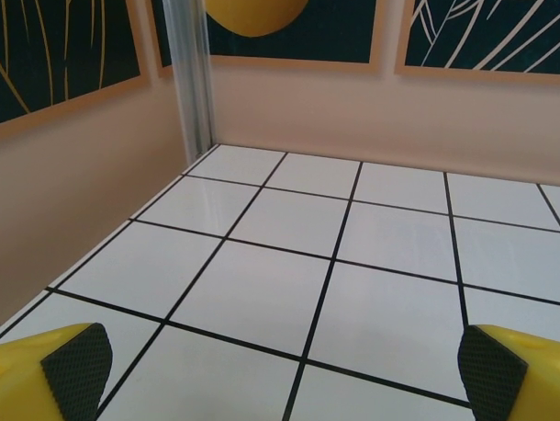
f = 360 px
the surface at [38, 341] compared to the surface at [211, 146], nearer: surface at [38, 341]
estimated depth of the surface at [95, 86] (cm): 36.1
viewer distance to the surface at [344, 223] (cm): 35.3
the surface at [420, 340] depth estimate (cm): 23.8
camera range to the surface at [222, 326] (cm): 25.0
the surface at [247, 28] depth (from camera) (cm): 46.5
distance from the surface at [211, 146] to the surface at [38, 341] (cm): 49.6
